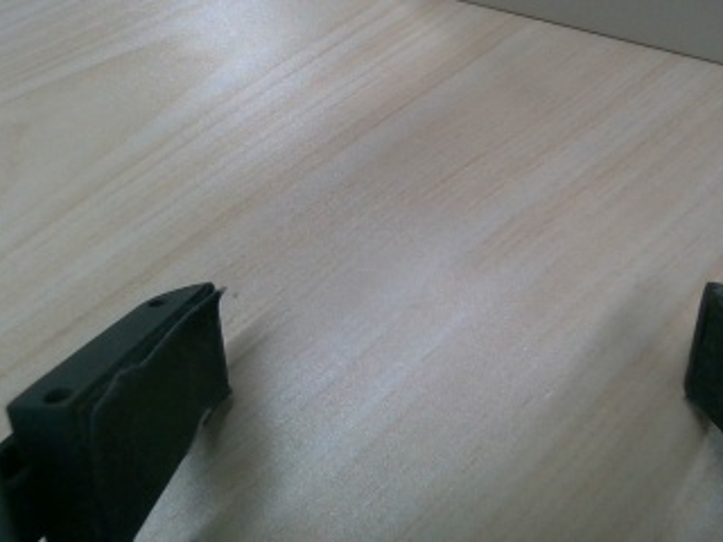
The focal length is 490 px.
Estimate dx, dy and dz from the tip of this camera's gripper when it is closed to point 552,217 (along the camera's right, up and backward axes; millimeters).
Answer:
(26, 20, -3)

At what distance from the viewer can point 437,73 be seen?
13.9cm

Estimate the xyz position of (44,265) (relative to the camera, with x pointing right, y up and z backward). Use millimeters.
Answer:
(-72, 1, -119)

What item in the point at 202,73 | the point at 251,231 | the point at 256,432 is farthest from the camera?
the point at 202,73

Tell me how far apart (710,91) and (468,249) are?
0.291ft

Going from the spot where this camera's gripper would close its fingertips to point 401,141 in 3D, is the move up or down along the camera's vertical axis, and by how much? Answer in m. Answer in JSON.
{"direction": "up", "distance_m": 0.042}

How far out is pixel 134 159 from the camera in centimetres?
13.2

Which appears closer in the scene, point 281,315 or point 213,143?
point 281,315

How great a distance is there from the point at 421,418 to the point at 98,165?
0.338ft

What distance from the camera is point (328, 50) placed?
0.479ft

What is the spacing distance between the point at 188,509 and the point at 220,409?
0.018 meters

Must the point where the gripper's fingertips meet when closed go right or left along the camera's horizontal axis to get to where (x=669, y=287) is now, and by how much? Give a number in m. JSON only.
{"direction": "right", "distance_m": 0.050}

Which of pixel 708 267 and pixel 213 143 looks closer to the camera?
pixel 708 267

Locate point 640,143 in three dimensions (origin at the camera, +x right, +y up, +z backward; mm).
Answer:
(74, 34, -123)

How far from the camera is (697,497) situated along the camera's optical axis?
0.085 meters

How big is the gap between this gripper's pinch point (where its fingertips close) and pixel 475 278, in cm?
0.9

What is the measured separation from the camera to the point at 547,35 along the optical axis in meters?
0.144

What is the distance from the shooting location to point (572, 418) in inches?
3.67

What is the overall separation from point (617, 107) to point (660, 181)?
0.026 metres

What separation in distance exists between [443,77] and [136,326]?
106 millimetres

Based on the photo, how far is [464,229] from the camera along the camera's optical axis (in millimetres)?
115

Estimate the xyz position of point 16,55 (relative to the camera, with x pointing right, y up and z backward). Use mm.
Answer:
(-101, 64, -153)

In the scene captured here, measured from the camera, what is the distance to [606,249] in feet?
0.360

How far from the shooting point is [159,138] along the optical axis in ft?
0.441

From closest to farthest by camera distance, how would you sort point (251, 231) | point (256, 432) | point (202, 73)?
point (256, 432) → point (251, 231) → point (202, 73)

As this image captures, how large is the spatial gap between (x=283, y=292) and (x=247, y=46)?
83 mm

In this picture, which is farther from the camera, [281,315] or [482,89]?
[482,89]
